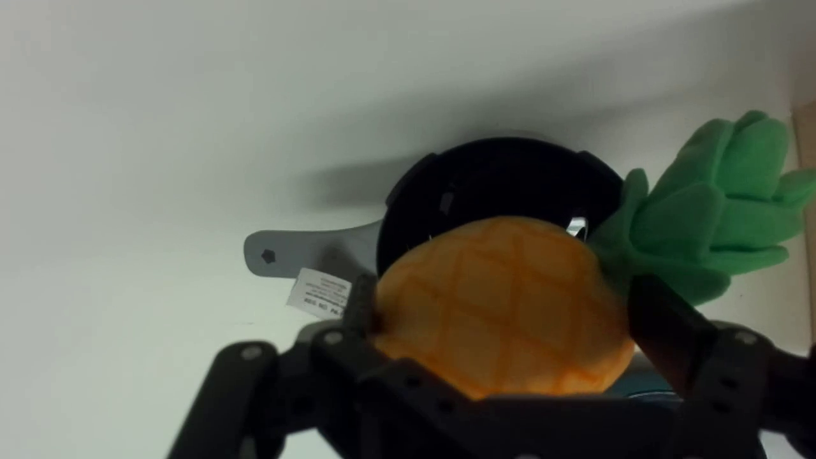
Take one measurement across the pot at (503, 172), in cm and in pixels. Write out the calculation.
Actual size ≈ 9.4 cm
Opposite edges: (384, 216), (612, 171)
Size in pixels = √((612 − 384)² + (216 − 171)²) = 232 px
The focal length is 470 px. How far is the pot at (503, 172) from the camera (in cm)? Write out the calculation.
Distance from the camera = focal length × actual size / size in pixels = 470 × 9.4 / 232 = 19.0 cm
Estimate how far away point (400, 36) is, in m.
0.267
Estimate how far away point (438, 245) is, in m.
0.161
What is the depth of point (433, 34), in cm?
26.5
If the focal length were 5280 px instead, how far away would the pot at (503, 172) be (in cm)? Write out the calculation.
Distance from the camera = focal length × actual size / size in pixels = 5280 × 9.4 / 232 = 213.9 cm
